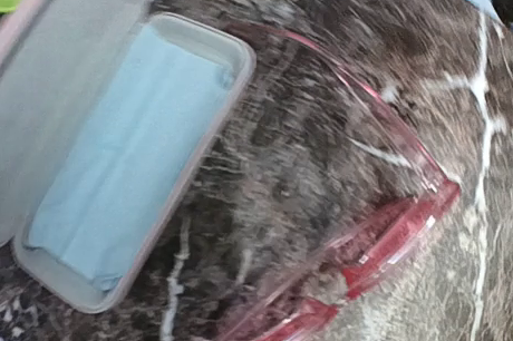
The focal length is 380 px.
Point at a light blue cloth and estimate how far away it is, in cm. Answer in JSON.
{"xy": [102, 205], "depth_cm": 19.8}
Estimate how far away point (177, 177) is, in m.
0.192
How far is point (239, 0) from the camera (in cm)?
21.8
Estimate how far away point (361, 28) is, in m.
0.206
